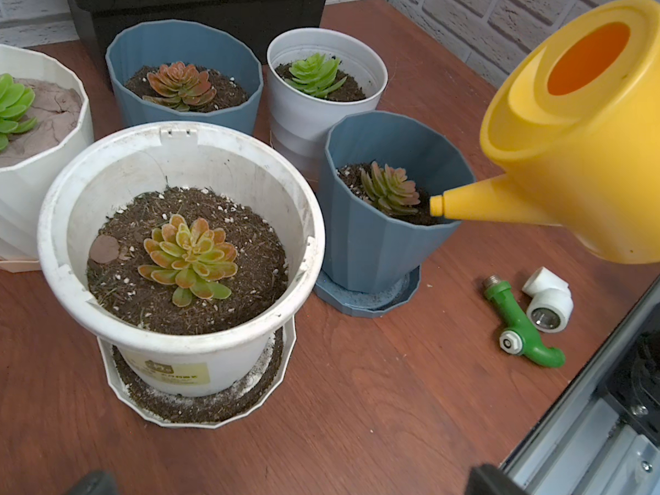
**How far apart, point to point, are the pinkish succulent at x=388, y=189 and the surface at x=578, y=191 (cm)? No need to be exact. Return JSON.**
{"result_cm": 17}

**How much extra distance from the camera does the pinkish succulent at x=388, y=189 have compared with the surface at x=114, y=302 (cm)? No need to be exact. Return JSON.**
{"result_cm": 15}

**How far apart are the surface at x=303, y=276 and the surface at x=582, y=310 in real space, point to point (cm)? No need to be exact. Return JSON.**
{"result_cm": 41}

**Estimate how far from the lens the surface at x=342, y=164 is. Use cm. No need to be exact. Return JSON.**
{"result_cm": 39}

